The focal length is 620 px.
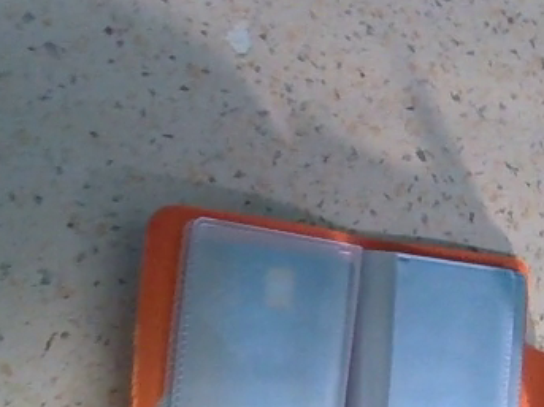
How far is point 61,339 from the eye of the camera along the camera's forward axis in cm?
15.7

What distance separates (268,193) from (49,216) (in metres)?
0.065

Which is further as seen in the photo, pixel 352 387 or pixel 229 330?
pixel 352 387

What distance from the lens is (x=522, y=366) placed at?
224 millimetres

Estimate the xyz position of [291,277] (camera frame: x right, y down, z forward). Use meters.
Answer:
(0.005, 0.020, 0.169)

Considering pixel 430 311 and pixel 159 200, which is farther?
pixel 430 311

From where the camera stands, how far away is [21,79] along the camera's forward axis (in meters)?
0.159

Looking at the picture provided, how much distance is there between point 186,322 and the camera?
152mm

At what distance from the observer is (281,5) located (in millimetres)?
197

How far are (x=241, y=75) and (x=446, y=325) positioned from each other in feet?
0.332

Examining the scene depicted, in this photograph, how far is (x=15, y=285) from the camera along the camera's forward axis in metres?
0.153

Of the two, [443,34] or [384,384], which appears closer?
[384,384]

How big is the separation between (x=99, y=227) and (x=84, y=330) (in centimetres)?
2.8

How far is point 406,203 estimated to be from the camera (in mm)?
212

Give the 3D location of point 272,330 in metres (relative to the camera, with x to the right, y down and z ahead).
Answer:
(0.000, 0.034, 0.165)

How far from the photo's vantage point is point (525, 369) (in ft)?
0.738

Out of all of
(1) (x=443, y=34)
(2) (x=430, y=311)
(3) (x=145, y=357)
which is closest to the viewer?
(3) (x=145, y=357)

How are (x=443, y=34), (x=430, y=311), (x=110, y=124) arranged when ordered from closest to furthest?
1. (x=110, y=124)
2. (x=430, y=311)
3. (x=443, y=34)

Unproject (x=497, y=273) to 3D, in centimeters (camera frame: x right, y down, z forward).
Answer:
(7.4, 2.4, 21.4)

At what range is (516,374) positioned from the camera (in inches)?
8.49

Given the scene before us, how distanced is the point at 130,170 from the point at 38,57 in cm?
3.9

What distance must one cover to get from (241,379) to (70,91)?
0.090 m

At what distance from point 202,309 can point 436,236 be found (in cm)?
9.6
